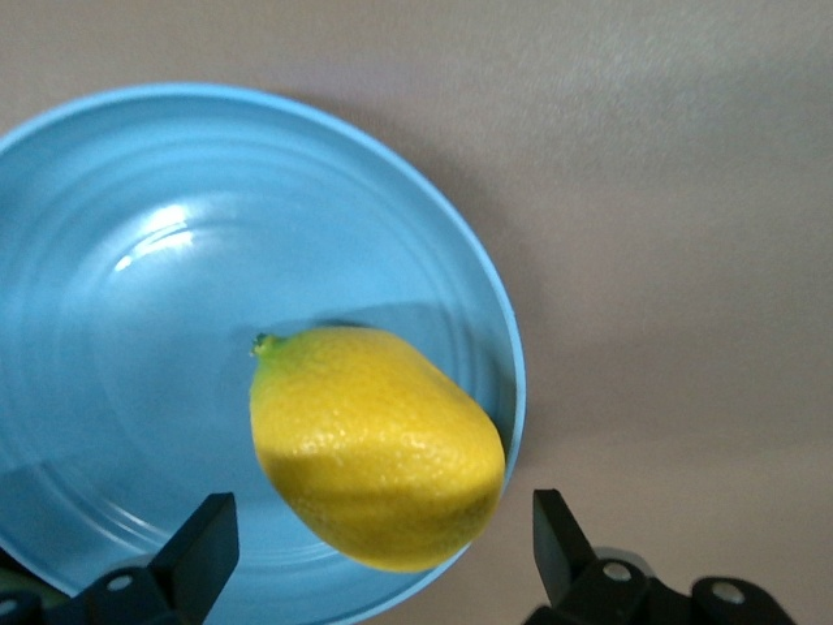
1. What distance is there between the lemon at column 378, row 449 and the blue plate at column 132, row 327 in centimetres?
10.5 cm.
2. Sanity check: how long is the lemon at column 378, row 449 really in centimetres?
8.7 cm.
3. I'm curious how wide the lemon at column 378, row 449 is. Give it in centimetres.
5.7 cm.
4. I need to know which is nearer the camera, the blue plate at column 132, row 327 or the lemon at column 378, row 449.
The lemon.
